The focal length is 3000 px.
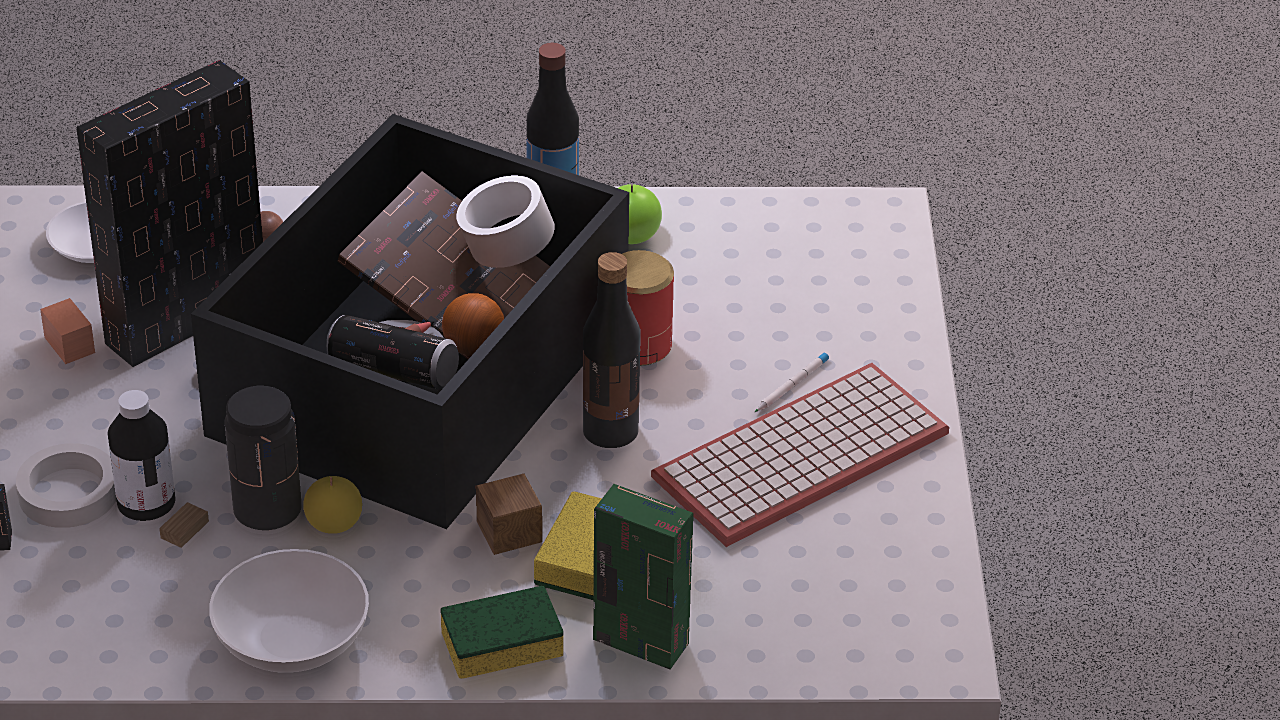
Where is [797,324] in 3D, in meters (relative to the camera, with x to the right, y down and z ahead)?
(0.176, -0.040, 3.360)

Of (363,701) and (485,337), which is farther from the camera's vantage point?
(485,337)

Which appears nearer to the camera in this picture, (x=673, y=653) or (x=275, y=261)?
(x=673, y=653)

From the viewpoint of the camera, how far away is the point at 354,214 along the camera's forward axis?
333.0 centimetres

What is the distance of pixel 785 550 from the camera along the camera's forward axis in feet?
10.121

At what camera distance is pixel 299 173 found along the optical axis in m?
4.745

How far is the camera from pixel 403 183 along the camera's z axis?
3.404 meters

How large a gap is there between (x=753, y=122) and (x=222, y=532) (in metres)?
1.960

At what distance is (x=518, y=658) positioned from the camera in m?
2.945

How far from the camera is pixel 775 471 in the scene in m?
3.155

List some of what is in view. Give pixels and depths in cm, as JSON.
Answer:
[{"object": "ball", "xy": [470, 321], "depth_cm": 315.9}, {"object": "box", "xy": [169, 205], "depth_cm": 320.0}]

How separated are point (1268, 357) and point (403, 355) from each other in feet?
5.892

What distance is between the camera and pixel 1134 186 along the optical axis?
4751 mm

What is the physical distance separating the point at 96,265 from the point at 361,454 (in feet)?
1.271

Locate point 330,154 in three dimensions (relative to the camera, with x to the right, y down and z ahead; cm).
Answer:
(-49.3, -32.7, 478.4)

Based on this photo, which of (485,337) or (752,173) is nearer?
(485,337)

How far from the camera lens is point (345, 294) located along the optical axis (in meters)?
3.373

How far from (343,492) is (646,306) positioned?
16.00 inches
